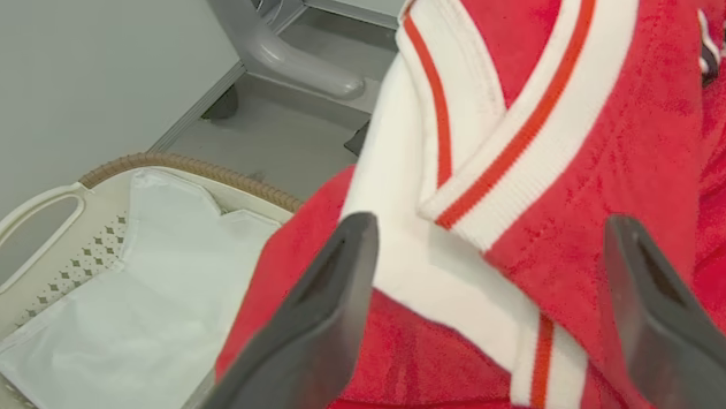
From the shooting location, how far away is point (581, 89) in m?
0.121

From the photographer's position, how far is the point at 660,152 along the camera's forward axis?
11.9cm

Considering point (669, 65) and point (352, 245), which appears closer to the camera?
point (352, 245)

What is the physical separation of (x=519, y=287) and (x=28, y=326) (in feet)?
1.755

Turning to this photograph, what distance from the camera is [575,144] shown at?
0.117 m

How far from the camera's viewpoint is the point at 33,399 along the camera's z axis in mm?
476

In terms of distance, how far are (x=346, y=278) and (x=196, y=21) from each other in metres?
0.589

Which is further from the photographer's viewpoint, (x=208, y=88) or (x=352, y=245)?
(x=208, y=88)

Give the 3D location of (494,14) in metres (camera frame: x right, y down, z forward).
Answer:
(0.035, -0.051, 0.145)

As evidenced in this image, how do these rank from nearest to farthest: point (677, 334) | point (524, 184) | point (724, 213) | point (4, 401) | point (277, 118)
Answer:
1. point (677, 334)
2. point (524, 184)
3. point (724, 213)
4. point (4, 401)
5. point (277, 118)

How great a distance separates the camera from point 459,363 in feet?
0.441

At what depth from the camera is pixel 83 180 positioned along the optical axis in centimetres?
55.6

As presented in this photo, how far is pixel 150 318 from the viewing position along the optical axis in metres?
0.543

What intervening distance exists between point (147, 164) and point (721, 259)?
52.2 centimetres

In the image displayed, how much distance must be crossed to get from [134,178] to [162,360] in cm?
17.1

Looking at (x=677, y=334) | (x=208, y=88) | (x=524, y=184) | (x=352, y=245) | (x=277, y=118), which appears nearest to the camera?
(x=677, y=334)

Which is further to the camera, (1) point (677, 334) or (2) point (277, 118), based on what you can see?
(2) point (277, 118)

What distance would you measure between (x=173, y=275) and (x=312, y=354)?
514 millimetres

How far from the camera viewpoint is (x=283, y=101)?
0.766 m

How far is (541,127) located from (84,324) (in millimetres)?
525

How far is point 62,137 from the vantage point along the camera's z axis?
55.7cm

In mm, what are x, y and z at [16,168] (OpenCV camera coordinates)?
(-291, -31, 535)

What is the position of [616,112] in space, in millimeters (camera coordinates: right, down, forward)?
(57, -21, 118)
